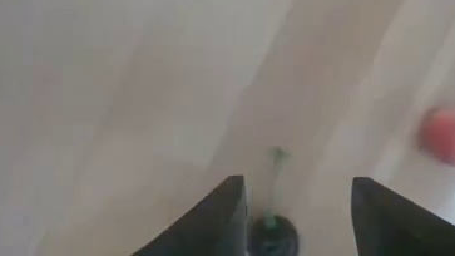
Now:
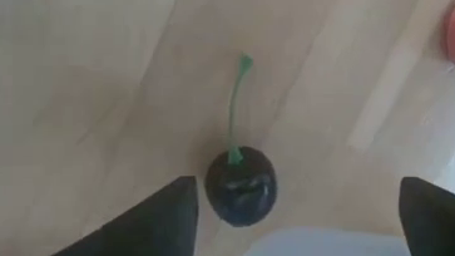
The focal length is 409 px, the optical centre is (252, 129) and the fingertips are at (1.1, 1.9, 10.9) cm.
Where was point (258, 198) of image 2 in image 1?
[286, 254]
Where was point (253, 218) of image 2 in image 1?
out of view
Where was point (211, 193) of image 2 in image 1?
[251, 248]
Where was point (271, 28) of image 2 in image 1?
[298, 130]
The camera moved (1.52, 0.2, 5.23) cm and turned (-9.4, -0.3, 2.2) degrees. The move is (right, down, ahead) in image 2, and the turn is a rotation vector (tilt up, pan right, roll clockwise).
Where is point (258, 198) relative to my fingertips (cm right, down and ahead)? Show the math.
Match in image 1: (286, 254)
Lens distortion: small
With the camera's turn undone = (286, 254) rotated by (9.4, 0.3, -2.2) degrees = (290, 182)
Shift in x = 290 - 258 = 32 px
Pixels from centre = 290 - 252 = 38 px
Depth = (focal length * move right - pixels from centre * move ahead) / shift = (409 * 1.52 - 38 * 5.23) / 32 = (621.68 - 198.74) / 32 = 422.94 / 32 = 13.2 cm
Right of the camera = (x - centre x) * depth / focal length = (258 - 252) * 13.2 / 409 = 0.2 cm
Down from the camera = (y - centre y) * depth / focal length = (198 - 129) * 13.2 / 409 = 2.2 cm
From the fingertips = (right, down, depth) - fingertips = (0.2, 2.2, 13.2) - (1.1, 1.9, 10.9) = (-0.9, 0.3, 2.3) cm
Between the fingers? no
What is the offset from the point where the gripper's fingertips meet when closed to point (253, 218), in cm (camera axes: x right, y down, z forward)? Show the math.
Match in image 1: out of view, so can't triangulate
Estimated depth ~ 13.7 cm
Right of the camera = (x - centre x) * depth / focal length = (253 - 252) * 13.7 / 409 = 0.0 cm
Down from the camera = (y - centre y) * depth / focal length = (218 - 129) * 13.7 / 409 = 3.0 cm
From the fingertips = (right, down, depth) - fingertips = (0.0, 3.0, 13.7) - (1.1, 1.9, 10.9) = (-1.1, 1.1, 2.8) cm
Between the fingers? no
